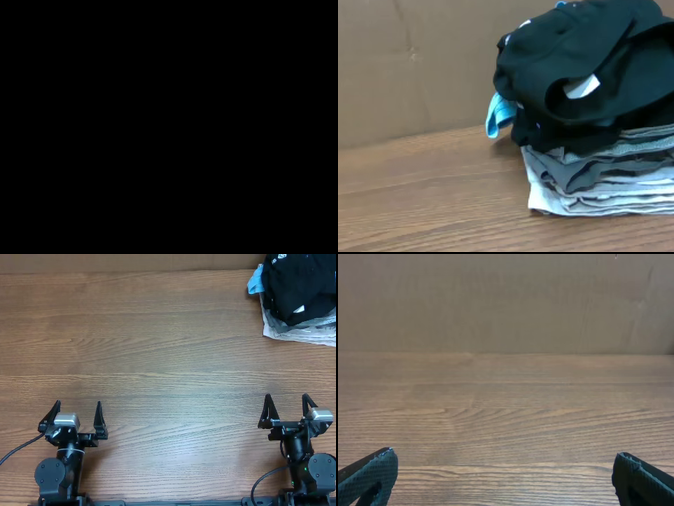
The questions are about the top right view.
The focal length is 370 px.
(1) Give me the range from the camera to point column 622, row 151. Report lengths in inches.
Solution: 14.8
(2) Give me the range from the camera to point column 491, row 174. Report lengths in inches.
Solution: 19.3
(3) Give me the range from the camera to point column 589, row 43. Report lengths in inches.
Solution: 15.0
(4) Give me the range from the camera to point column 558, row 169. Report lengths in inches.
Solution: 15.0
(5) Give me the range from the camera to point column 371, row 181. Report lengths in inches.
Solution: 20.3
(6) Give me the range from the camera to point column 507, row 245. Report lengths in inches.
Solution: 14.3
